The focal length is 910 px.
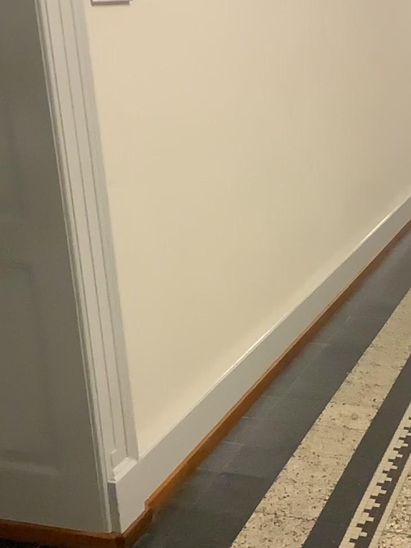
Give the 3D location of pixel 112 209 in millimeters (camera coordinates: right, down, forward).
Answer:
(-265, -187, 2630)

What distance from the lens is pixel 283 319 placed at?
4016mm

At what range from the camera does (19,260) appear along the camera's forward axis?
98.6 inches

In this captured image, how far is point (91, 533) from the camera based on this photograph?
2.69m

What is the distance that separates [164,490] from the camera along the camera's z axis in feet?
9.62

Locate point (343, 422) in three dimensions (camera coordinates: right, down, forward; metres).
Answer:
(0.51, 0.55, 3.33)

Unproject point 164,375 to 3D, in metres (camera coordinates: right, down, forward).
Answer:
(-0.13, 0.33, 2.99)

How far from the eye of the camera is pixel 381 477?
2.89m

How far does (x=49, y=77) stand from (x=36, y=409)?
94 centimetres

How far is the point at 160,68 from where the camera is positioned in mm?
2862

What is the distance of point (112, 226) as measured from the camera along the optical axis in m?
2.62

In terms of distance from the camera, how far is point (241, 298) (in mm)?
3585

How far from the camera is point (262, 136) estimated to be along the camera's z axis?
12.1 feet
